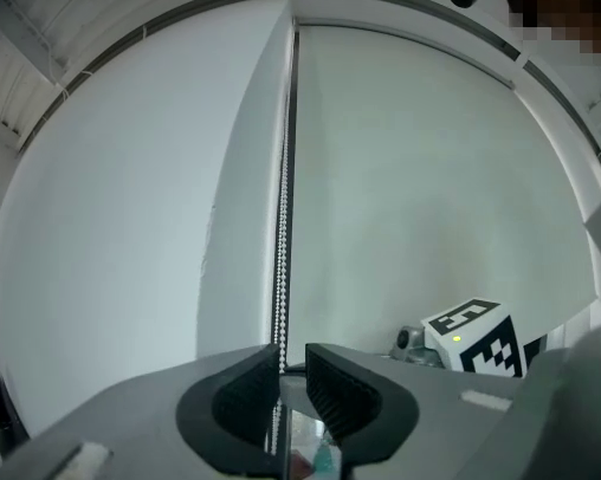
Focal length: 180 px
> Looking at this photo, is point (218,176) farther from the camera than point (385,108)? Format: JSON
{"result": false}
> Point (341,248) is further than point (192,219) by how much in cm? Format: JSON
{"result_cm": 17.8}
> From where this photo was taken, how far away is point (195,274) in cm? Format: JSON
{"result_cm": 8.4}
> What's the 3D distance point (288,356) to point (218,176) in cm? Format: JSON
{"result_cm": 24.5}
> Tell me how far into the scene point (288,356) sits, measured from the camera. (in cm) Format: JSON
{"result_cm": 22.6}
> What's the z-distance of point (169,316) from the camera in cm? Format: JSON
{"result_cm": 7.7}
